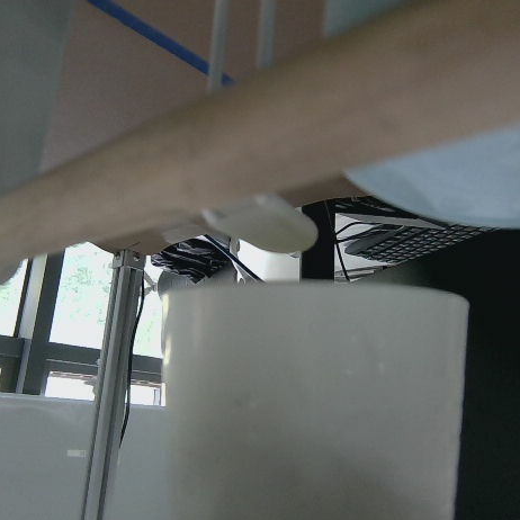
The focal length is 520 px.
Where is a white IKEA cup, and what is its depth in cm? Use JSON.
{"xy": [315, 393], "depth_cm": 8.4}
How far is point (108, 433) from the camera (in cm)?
64.4
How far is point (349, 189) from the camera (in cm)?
45.9
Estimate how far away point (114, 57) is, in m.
0.319
